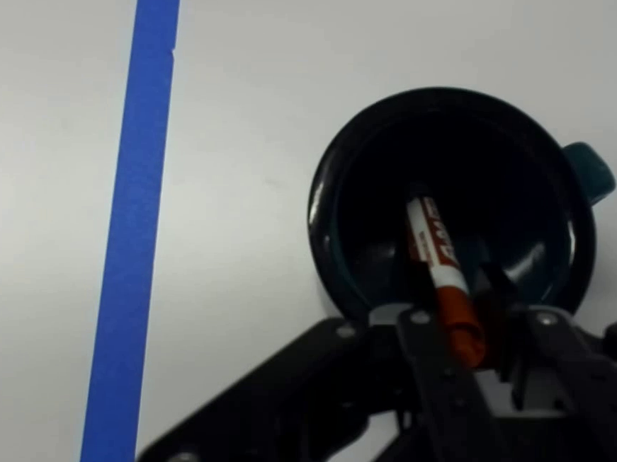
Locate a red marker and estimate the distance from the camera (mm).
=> (435, 238), 193 millimetres
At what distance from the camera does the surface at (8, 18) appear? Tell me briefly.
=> Estimated at 308 millimetres.
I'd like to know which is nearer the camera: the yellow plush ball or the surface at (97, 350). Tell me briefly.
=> I can't find the yellow plush ball in this picture.
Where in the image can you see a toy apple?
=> The camera can't see the toy apple from here.
